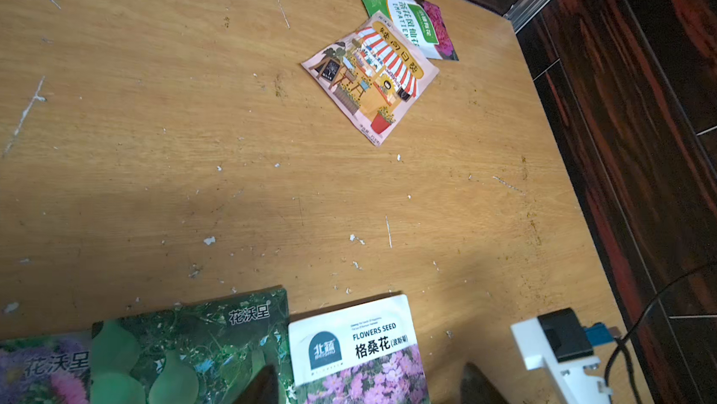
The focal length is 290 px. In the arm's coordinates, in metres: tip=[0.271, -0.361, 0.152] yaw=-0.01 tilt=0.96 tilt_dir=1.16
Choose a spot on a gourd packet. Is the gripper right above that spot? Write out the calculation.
Gourd packet: at (182, 354)
Going straight down, the gripper lands at: (271, 357)
Gap right in the image ≈ -0.057 m
Gap up in the image ≈ 0.003 m
Image right, in the arm's axes = (cos(yaw), sin(yaw)) = (cos(-0.01), sin(-0.01)) = (1.000, -0.010)
Image up, in the arm's axes = (-sin(yaw), cos(yaw)) = (0.010, 1.000)
Move = gap right * image right + gap up * image up = -0.057 * (1.000, -0.010) + 0.003 * (0.010, 1.000) = (-0.057, 0.004) m
Goal = tip + move = (0.271, -0.361) + (-0.057, 0.004) = (0.214, -0.357) m
Distance to move = sqrt((-0.057)^2 + 0.004^2) = 0.057 m
Lined up (within 0.02 m)? 0.057 >= 0.02, so no
